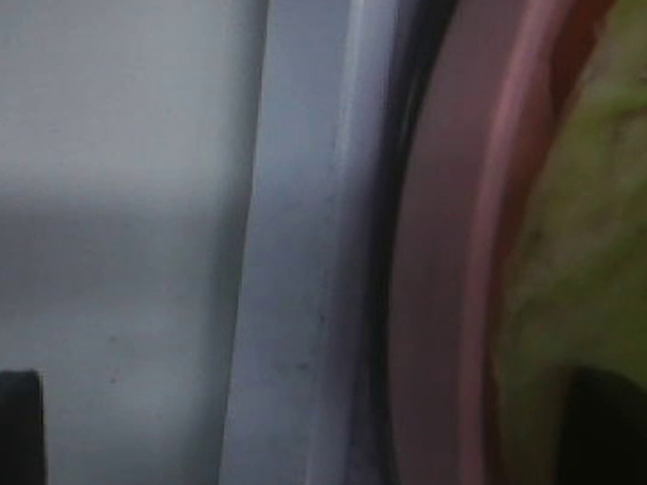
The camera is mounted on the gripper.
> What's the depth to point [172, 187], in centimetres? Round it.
18cm.
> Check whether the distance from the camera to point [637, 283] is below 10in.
Yes.
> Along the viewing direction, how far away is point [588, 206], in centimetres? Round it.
12cm.
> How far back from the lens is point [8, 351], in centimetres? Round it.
17cm.
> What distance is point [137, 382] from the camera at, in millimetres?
185mm.
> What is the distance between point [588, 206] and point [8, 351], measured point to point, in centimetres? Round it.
11cm.
